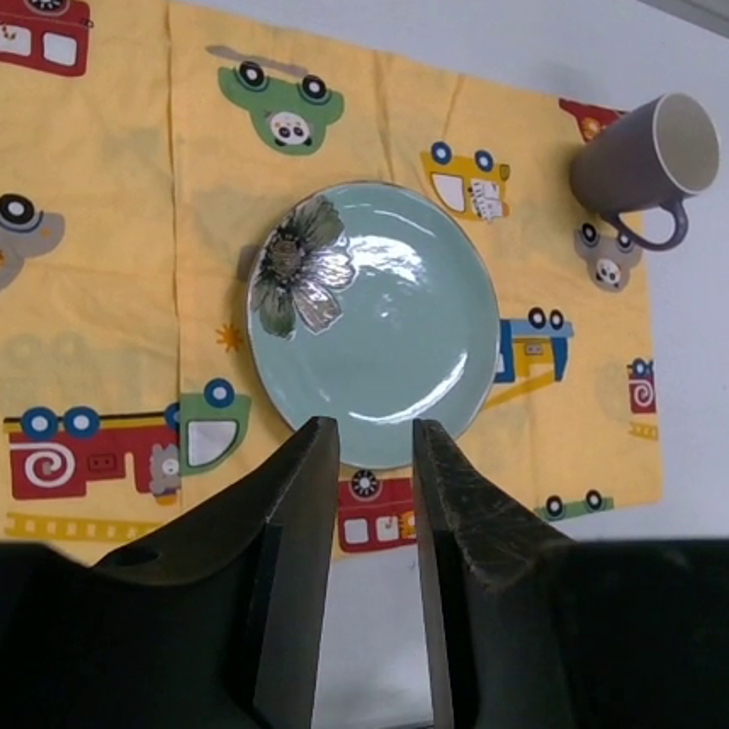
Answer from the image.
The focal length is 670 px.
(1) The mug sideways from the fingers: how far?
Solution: right 20.2 cm
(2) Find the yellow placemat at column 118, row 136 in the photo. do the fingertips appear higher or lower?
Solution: lower
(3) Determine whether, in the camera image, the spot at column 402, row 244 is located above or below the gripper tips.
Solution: above
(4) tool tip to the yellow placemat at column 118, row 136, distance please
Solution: 33.3 cm
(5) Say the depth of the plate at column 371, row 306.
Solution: 47.0 cm
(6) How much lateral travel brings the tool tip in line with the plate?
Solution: left 1.2 cm
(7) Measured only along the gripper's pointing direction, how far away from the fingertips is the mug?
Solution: 35.2 cm
